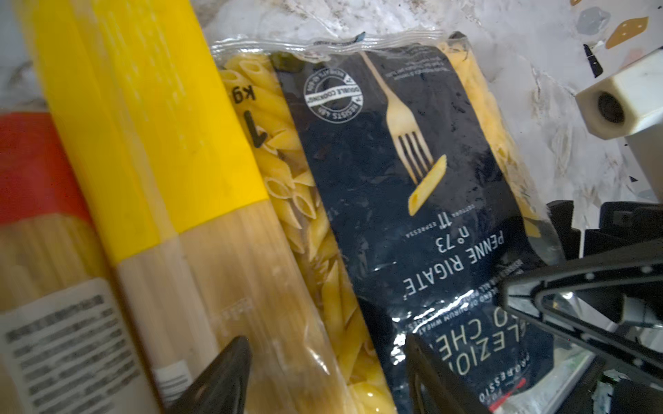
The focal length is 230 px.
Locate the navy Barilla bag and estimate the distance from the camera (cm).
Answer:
(394, 161), 12.4 cm

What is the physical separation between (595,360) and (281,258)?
0.366 m

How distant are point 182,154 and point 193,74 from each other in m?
0.035

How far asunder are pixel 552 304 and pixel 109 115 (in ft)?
0.702

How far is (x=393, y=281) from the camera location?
11.4 centimetres

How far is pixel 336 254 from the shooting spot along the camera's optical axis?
0.368ft

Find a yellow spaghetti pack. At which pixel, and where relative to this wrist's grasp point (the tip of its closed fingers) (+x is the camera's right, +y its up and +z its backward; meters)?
(161,125), offset (-0.069, 0.088, -0.004)

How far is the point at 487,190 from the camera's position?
138 millimetres

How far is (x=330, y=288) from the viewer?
0.112 metres

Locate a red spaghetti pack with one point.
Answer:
(32, 171)

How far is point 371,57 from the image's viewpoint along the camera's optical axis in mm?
133

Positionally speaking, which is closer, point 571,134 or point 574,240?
point 574,240

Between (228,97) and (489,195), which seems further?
(489,195)

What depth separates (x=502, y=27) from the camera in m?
0.264

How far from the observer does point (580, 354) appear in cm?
24.4

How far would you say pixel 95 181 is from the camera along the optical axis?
0.095 meters

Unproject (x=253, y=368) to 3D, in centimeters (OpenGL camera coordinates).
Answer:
(-3.0, -5.8, -9.6)

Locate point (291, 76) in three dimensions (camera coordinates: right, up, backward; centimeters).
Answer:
(-1.8, 6.8, -11.9)

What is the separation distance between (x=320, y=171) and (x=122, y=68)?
0.093 meters

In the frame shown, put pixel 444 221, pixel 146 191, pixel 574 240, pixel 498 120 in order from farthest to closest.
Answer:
pixel 574 240 > pixel 498 120 > pixel 444 221 > pixel 146 191
